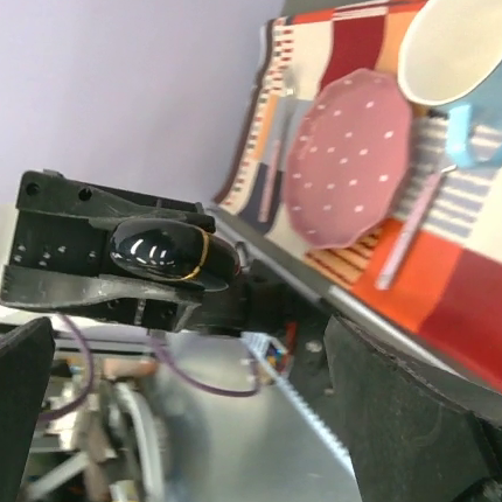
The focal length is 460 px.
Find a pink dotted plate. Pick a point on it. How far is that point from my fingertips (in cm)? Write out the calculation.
Where the fingertips would meet: pixel (190, 326), depth ≈ 14.9 cm
Pink dotted plate: pixel (348, 158), depth ≈ 50.3 cm
Forward = object depth - fingertip depth = 50.3 - 14.9 = 35.4 cm
Right of the fingertips ≈ 16.6 cm
Down from the fingertips ≈ -13.7 cm
Distance = √(forward² + right² + down²) = √(35.4² + 16.6² + (-13.7)²) = 41.4 cm
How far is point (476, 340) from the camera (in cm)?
35.3
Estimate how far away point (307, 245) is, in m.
0.553
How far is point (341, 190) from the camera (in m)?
0.509
